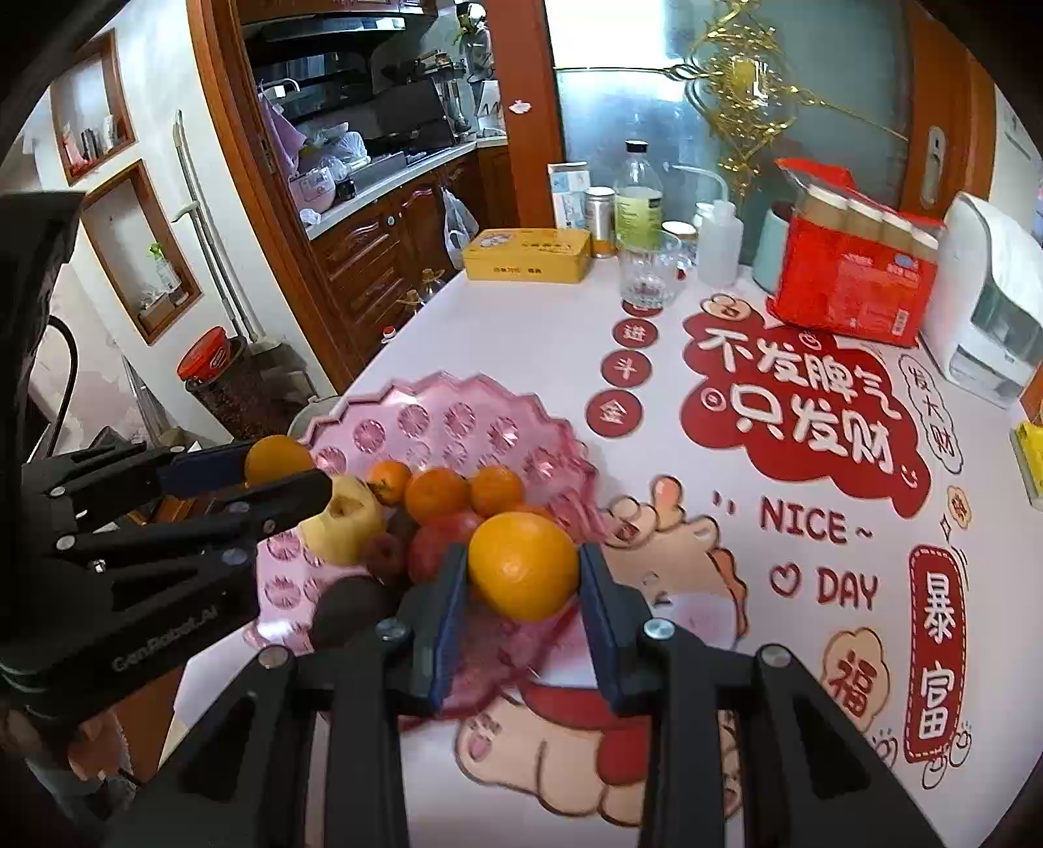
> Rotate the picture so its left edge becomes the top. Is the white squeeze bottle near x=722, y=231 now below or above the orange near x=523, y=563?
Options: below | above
below
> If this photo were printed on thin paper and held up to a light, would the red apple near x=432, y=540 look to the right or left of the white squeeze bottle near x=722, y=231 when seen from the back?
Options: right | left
right
